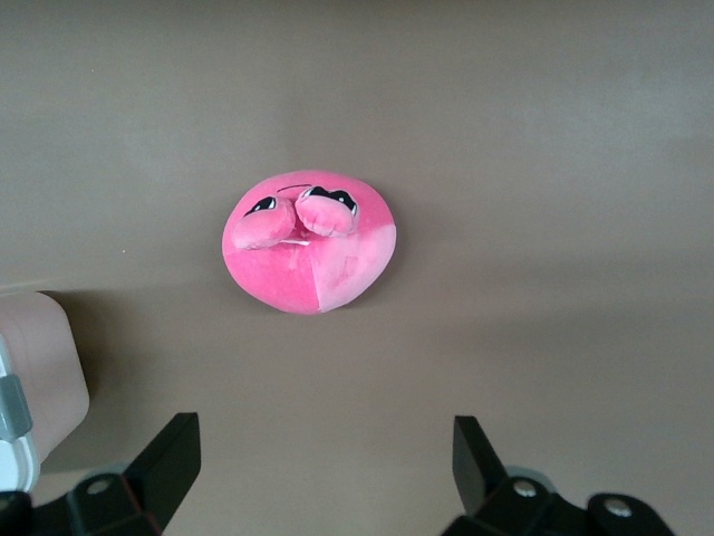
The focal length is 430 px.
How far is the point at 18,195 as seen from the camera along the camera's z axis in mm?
544

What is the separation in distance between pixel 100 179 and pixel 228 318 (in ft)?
0.774

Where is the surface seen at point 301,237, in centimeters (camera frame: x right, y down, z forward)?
(-5.4, -3.0, 40.1)

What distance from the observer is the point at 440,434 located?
0.589m

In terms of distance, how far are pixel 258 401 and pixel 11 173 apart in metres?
0.428

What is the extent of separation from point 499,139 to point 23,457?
2.059ft

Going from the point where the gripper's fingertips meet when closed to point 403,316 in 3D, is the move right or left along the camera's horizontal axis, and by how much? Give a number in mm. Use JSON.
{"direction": "right", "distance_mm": 67}

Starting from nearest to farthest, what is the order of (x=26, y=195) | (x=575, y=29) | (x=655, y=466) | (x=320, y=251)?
(x=320, y=251), (x=575, y=29), (x=26, y=195), (x=655, y=466)

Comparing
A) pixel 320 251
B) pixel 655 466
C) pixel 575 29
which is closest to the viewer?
pixel 320 251

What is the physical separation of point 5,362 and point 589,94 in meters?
0.702

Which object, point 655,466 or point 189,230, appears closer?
point 189,230

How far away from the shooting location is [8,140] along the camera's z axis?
532 mm

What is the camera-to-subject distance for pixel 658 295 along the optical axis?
54.7 centimetres

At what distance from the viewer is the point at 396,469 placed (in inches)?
23.66

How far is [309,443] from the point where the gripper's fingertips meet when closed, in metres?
0.474

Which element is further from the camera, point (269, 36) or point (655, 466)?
point (655, 466)

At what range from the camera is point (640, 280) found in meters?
0.544

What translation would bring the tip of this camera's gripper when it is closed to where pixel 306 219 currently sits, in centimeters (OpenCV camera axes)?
(-3.5, -10.3, 20.5)

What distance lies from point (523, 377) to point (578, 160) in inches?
11.22

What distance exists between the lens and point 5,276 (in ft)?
1.849

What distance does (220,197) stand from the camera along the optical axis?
538mm

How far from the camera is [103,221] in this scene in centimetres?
54.7

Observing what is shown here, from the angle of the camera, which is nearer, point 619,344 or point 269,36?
point 269,36

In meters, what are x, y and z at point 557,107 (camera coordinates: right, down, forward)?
(0.234, -0.192, 0.509)

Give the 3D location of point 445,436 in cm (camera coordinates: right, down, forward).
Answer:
(11.8, 22.8, 58.9)

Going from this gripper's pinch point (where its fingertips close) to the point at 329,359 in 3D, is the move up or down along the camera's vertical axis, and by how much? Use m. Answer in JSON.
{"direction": "down", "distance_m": 0.059}

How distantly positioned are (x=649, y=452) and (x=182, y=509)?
0.665 m
